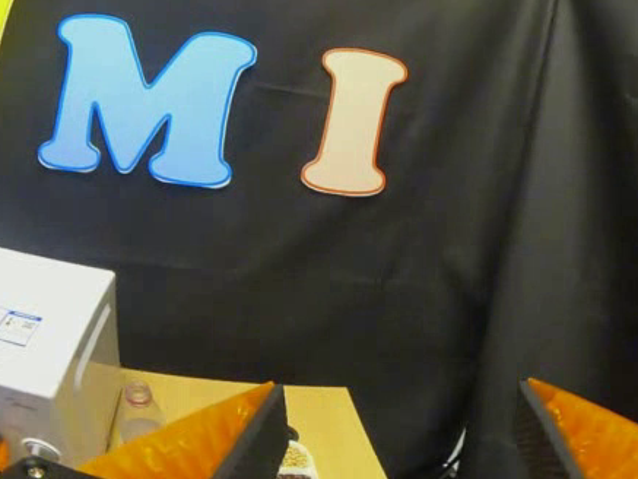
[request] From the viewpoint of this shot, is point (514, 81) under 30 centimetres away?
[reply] No.
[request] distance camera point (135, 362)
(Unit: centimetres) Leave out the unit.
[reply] 77.8
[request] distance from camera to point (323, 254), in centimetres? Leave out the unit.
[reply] 80.6
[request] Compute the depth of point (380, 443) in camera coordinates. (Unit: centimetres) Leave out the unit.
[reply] 94.5
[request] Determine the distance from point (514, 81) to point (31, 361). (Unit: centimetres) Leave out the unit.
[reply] 88.8
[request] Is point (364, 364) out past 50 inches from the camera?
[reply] No.
